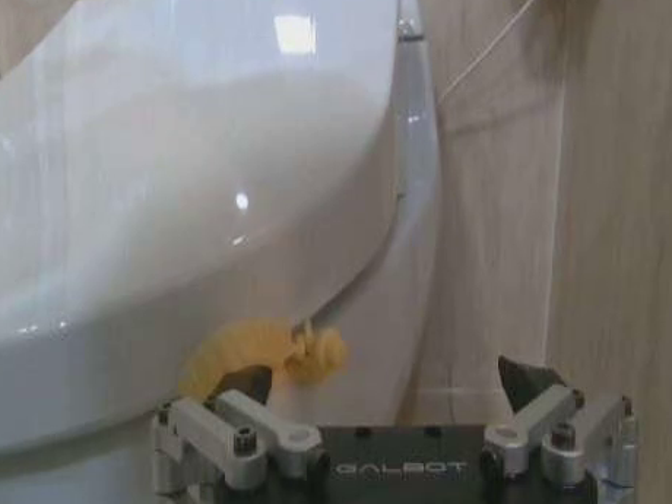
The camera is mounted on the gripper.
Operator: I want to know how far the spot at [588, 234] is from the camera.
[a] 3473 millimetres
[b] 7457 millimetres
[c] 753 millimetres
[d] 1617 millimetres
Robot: [c] 753 millimetres
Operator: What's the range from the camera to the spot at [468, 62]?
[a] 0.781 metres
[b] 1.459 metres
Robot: [a] 0.781 metres
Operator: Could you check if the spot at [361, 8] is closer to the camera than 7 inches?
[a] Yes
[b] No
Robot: [b] No
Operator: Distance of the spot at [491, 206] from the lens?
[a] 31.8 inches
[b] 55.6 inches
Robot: [a] 31.8 inches
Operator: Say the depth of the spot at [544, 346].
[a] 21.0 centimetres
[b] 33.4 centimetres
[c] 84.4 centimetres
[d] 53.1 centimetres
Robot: [c] 84.4 centimetres
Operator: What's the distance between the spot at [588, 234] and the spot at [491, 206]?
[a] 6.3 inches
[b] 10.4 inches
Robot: [a] 6.3 inches
